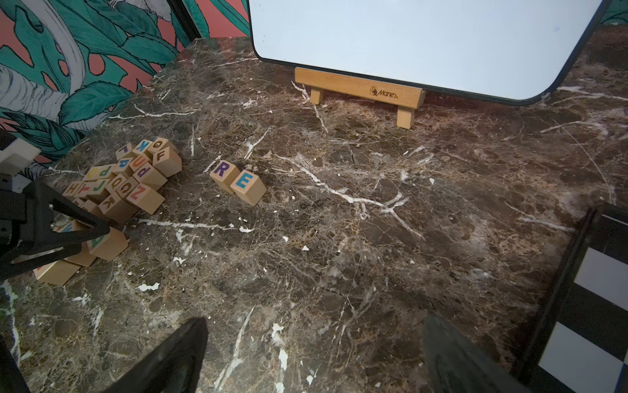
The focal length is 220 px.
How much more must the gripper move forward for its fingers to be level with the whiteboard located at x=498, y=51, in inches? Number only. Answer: 7.7
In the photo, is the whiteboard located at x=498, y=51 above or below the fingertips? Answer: above
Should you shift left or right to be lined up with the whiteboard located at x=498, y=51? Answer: right
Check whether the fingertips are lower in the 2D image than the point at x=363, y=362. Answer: no
